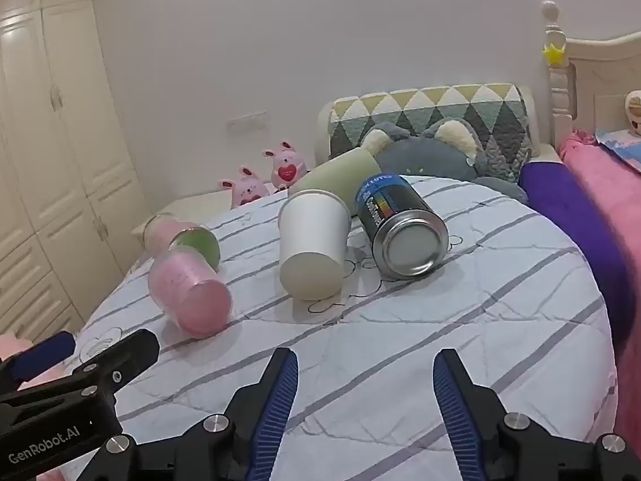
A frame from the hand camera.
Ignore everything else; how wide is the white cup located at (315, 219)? ~55 millimetres
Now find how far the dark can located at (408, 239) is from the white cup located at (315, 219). ~84 millimetres
